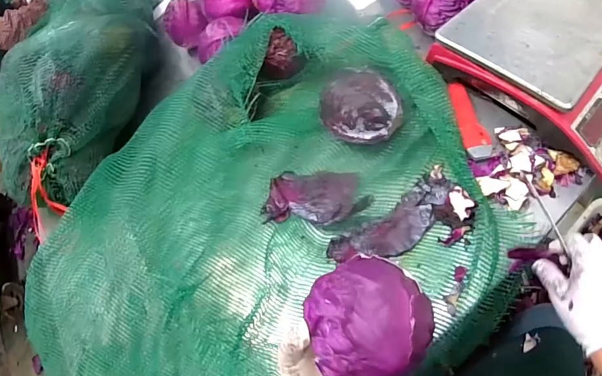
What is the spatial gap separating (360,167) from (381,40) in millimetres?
194

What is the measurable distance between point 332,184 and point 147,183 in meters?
0.263

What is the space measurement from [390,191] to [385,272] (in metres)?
0.261

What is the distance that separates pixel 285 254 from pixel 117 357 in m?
0.269

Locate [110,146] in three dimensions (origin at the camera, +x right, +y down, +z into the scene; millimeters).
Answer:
(-373, -67, 720)

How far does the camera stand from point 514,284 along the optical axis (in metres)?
0.433

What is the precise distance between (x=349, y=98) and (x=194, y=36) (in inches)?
16.99

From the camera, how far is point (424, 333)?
26.3 centimetres

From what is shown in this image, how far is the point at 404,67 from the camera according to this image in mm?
536

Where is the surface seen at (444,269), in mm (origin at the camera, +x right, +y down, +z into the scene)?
(166, 100, 450)

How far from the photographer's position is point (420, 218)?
482 mm

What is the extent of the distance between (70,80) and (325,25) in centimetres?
42.8

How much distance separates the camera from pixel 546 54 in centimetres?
42.6

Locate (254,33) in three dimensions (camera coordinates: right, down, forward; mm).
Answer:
(-75, -230, 577)

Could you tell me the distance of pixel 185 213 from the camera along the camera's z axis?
21.18 inches

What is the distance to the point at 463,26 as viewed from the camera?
493 mm

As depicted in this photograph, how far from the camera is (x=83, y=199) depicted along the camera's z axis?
0.512m

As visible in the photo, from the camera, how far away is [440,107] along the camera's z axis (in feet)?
1.655
